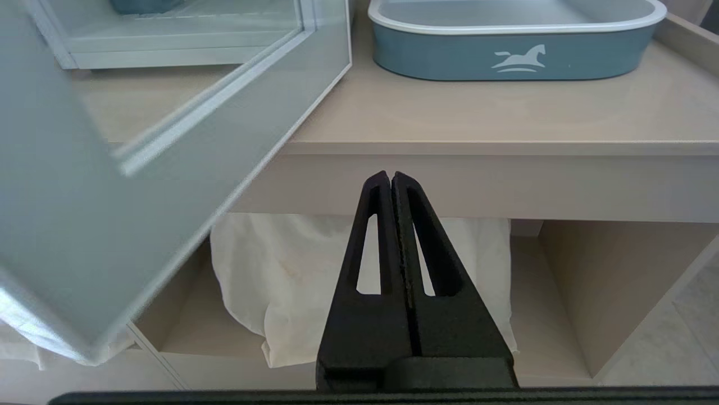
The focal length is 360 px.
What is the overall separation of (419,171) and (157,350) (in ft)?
2.17

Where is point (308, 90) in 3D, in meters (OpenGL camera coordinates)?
(-0.049, 0.106, -0.349)

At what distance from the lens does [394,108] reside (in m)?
0.38

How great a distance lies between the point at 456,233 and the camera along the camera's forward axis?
0.53m

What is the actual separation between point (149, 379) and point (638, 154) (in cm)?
97.7

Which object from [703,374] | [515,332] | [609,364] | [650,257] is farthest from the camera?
[703,374]

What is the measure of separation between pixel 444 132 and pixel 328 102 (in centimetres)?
13.4

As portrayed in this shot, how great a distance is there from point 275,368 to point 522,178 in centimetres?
57.0

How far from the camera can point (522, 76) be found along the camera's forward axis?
41.3 cm

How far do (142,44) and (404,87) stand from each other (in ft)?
1.08

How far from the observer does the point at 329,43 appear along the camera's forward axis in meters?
0.39

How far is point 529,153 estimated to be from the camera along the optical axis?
13.09 inches

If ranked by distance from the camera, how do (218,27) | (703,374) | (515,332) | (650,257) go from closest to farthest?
(218,27), (650,257), (515,332), (703,374)

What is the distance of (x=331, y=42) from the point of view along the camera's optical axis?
1.299ft

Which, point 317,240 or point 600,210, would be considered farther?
point 317,240

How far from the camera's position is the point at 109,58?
0.47m

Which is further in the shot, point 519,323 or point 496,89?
point 519,323

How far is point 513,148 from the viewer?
0.33m

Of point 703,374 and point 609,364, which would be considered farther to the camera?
point 703,374

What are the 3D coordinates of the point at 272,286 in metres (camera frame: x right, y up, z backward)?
(-0.158, -0.152, -0.659)

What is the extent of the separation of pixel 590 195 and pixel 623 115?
0.08 metres

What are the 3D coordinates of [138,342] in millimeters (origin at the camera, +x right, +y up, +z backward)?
(-421, -270, -692)

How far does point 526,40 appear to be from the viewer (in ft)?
1.27
